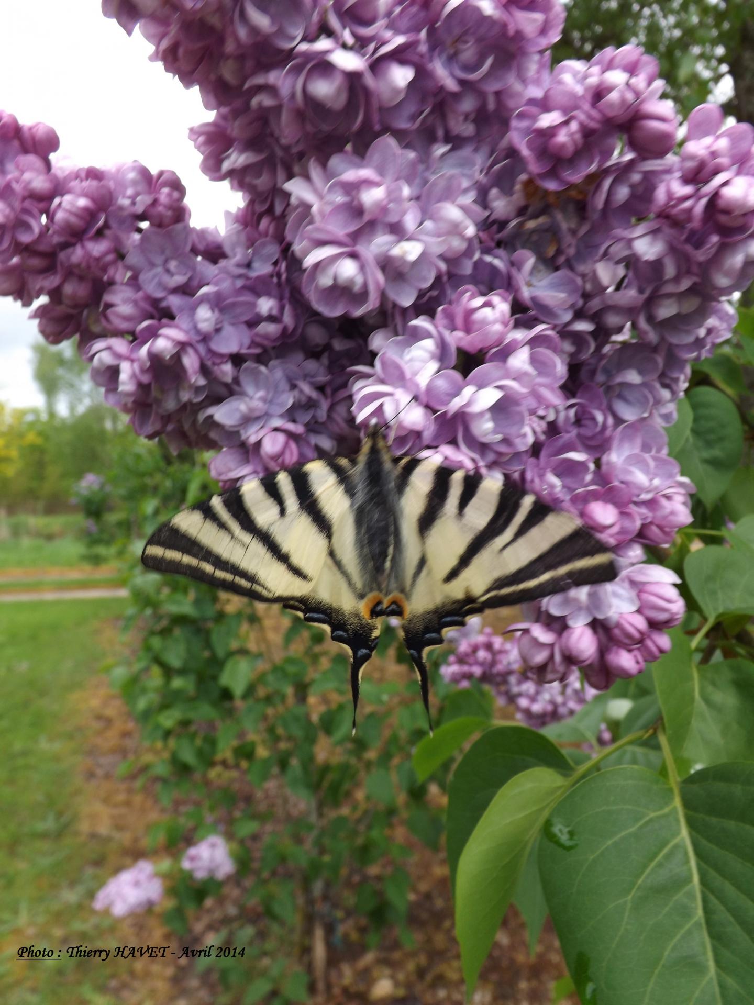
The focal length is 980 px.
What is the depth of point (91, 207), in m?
0.130
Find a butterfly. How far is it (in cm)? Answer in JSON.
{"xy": [379, 547], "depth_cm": 13.5}
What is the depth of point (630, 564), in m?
0.128
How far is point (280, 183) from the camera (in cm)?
13.1
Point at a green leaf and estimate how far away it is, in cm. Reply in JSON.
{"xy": [500, 860], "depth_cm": 14.7}
